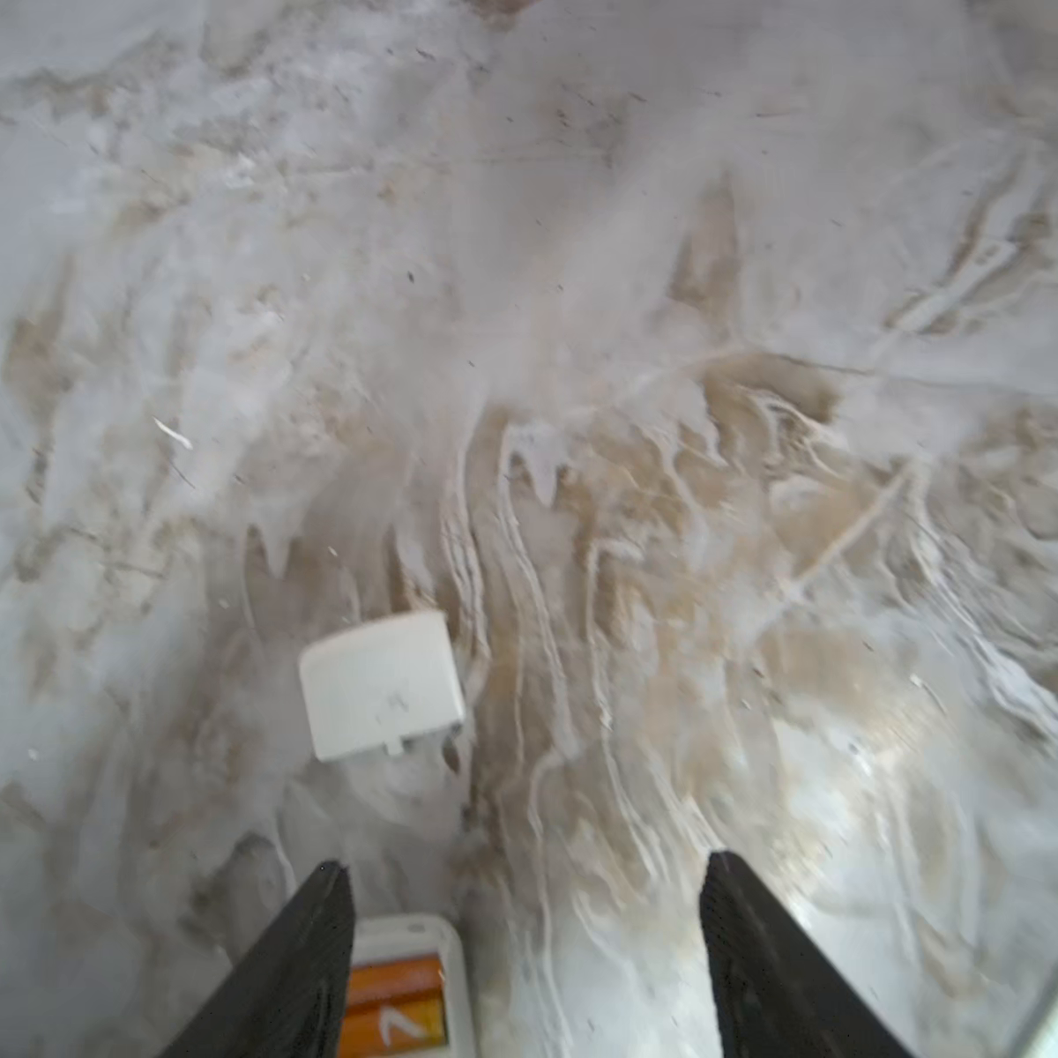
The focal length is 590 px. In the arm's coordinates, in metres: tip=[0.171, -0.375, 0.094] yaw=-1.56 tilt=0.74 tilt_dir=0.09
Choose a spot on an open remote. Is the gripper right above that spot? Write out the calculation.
Open remote: at (413, 934)
Where the gripper would land: (540, 823)
Error right in the image ≈ -0.035 m
Error up in the image ≈ -0.026 m
Image right, in the arm's axes = (cos(yaw), sin(yaw)) = (cos(-1.56), sin(-1.56)) = (0.011, -1.000)
Image up, in the arm's axes = (-sin(yaw), cos(yaw)) = (1.000, 0.011)
Move = error right · image right + error up · image up = -0.035 · (0.011, -1.000) + (-0.026) · (1.000, 0.011) = (-0.026, 0.035) m
New position = tip + move = (0.171, -0.375) + (-0.026, 0.035) = (0.145, -0.340) m
Length of the move = √((-0.026)² + 0.035²) = 0.044 m
Lined up (within 0.02 m)? 0.044 ≥ 0.02, so no
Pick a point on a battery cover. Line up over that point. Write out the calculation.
Battery cover: at (382, 685)
Where the gripper would land: (540, 823)
Error right in the image ≈ -0.050 m
Error up in the image ≈ 0.038 m
Image right, in the arm's axes = (cos(yaw), sin(yaw)) = (cos(-1.56), sin(-1.56)) = (0.011, -1.000)
Image up, in the arm's axes = (-sin(yaw), cos(yaw)) = (1.000, 0.011)
Move = error right · image right + error up · image up = -0.050 · (0.011, -1.000) + 0.038 · (1.000, 0.011) = (0.037, 0.050) m
New position = tip + move = (0.171, -0.375) + (0.037, 0.050) = (0.208, -0.325) m
Length of the move = √(0.037² + 0.050²) = 0.062 m
Already lined up (within 0.02 m)? 0.062 ≥ 0.02, so no
